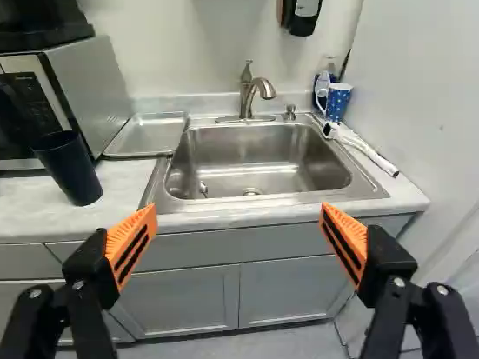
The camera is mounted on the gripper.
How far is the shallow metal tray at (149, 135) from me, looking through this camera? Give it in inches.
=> 31.2in from the camera.
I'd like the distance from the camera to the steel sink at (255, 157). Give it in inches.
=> Roughly 36.9in from the viewpoint.
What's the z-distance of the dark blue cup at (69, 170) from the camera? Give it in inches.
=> I'd estimate 17.8in.
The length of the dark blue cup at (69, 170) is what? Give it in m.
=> Looks like 0.184m.
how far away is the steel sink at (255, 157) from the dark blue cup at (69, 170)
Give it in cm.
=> It comes to 66.3cm.
